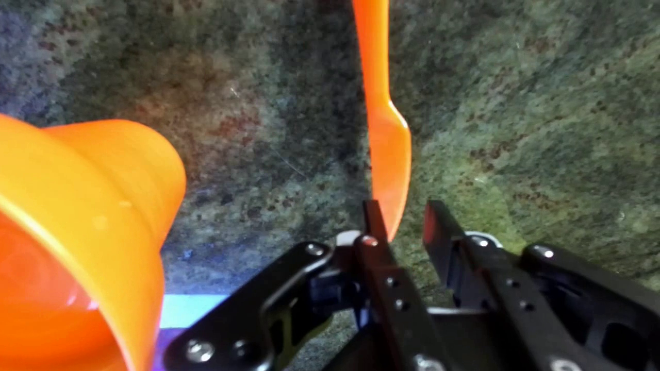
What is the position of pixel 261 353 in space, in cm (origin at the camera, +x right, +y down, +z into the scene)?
(-1.6, 3.7, 8.4)

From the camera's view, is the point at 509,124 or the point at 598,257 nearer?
the point at 509,124

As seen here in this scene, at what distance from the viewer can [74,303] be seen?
0.422 ft

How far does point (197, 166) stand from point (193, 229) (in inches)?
1.48

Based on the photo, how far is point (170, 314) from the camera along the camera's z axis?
0.753 ft

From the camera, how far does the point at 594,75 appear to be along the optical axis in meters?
0.192

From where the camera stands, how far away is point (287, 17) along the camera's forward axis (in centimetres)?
17.5

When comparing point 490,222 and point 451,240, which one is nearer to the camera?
point 451,240

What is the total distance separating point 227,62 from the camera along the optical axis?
0.593 ft

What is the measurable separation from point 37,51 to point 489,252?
211mm

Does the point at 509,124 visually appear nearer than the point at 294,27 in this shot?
No

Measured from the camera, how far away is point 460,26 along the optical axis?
180mm

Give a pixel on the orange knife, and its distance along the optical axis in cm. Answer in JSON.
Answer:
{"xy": [389, 155], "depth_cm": 19.4}

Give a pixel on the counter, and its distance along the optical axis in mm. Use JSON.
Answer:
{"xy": [278, 155], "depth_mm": 199}

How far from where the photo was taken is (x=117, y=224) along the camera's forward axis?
84mm

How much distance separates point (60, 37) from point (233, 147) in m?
0.090

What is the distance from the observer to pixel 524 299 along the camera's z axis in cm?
9.1

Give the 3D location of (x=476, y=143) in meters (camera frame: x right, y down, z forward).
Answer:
(0.077, -0.023, 0.202)
